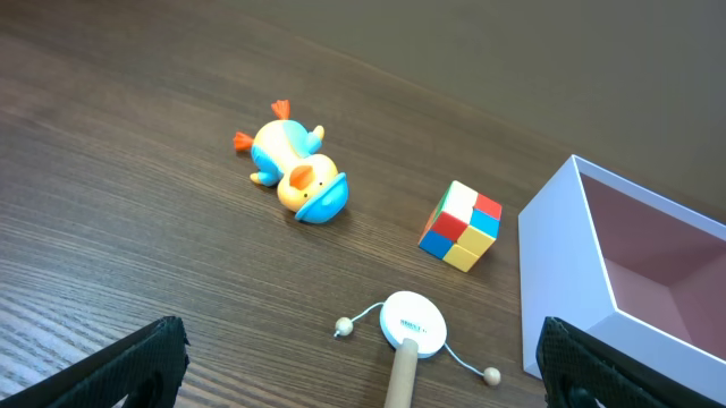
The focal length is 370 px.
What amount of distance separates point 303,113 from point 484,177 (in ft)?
0.769

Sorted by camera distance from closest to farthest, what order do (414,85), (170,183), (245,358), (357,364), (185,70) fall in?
(245,358), (357,364), (170,183), (185,70), (414,85)

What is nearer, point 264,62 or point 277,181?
point 277,181

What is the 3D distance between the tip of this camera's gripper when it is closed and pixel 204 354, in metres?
0.160

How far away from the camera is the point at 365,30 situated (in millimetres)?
563

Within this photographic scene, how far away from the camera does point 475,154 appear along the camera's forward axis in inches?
19.43

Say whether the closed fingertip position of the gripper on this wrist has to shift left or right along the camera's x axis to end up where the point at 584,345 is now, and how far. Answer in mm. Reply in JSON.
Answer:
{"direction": "right", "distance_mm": 47}

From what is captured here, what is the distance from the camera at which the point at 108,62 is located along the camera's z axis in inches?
14.80

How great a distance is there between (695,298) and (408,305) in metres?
0.325

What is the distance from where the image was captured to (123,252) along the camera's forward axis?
241mm

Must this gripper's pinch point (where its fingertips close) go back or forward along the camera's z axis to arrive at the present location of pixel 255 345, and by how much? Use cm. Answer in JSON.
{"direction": "forward", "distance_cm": 13.2}

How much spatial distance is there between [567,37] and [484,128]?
166 mm

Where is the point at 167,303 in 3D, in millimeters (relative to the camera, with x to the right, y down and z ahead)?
(-123, 61, 228)

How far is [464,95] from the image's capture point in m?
0.598

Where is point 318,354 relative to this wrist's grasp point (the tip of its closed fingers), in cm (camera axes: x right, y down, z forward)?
(-2.9, 6.2, 14.2)

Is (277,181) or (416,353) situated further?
(277,181)

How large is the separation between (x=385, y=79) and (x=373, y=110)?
0.351 feet

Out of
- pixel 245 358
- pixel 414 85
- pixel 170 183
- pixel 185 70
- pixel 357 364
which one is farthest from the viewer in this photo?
pixel 414 85

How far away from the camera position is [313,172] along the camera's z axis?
28.5 cm

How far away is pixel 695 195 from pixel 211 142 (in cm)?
77.3

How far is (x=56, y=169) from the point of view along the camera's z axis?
268 mm

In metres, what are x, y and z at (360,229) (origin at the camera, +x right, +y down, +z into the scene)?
(-0.004, 0.022, 0.326)

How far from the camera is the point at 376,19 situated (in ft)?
1.808

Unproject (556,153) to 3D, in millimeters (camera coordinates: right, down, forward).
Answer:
(306, -82, 583)

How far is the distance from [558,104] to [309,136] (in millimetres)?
453

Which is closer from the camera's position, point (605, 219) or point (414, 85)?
point (605, 219)

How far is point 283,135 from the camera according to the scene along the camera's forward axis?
0.998 feet
